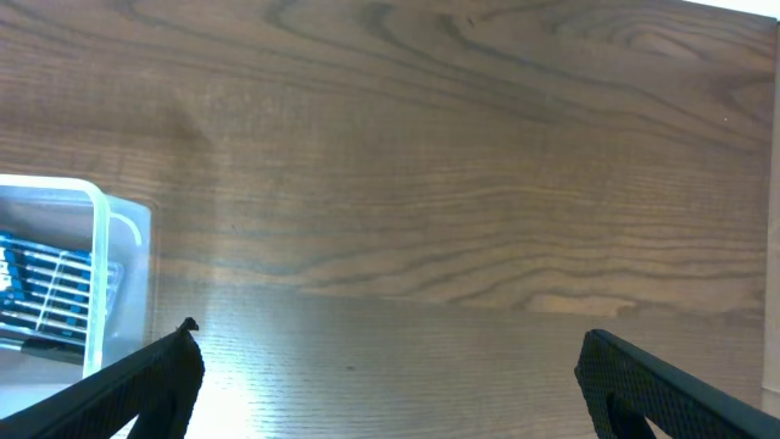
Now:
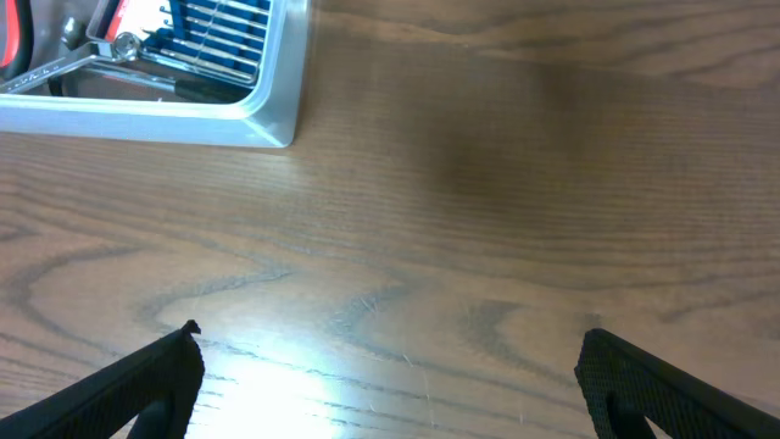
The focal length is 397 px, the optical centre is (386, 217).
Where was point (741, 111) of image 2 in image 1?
[500, 328]
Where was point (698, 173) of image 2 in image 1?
[467, 379]
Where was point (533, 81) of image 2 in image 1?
[343, 313]
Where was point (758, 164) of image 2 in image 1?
[509, 368]
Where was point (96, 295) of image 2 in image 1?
out of view
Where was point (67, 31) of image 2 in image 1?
out of view
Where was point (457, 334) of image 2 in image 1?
out of view
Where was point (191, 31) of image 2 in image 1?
[33, 292]
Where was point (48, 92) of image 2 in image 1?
out of view
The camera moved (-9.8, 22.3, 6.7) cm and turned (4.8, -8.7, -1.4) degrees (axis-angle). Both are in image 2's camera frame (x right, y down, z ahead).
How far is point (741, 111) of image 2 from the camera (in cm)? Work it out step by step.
Same point in image 1: (500, 328)
Lens distortion: small
With the camera's turn undone = (500, 328) rotated by (-4.8, 8.7, 1.4) degrees = (570, 376)
Parallax in y = 376 - 111 = 265 px
Pixels from centre = 376 - 217 = 159 px
Depth = (focal length × move down - pixels from centre × move ahead) / parallax = (397 × 22.3 - 159 × 6.7) / 265 = (8853.1 - 1065.3) / 265 = 7787.8 / 265 = 29.4 cm
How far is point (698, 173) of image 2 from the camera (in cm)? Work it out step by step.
Same point in image 1: (467, 379)
Lens distortion: small
With the camera's turn undone = (467, 379) rotated by (-4.8, 8.7, 1.4) degrees = (532, 431)
Parallax in y = 431 - 173 = 258 px
Pixels from centre = 431 - 217 = 214 px
Depth = (focal length × move down - pixels from centre × move ahead) / parallax = (397 × 22.3 - 214 × 6.7) / 258 = (8853.1 - 1433.8) / 258 = 7419.3 / 258 = 28.8 cm
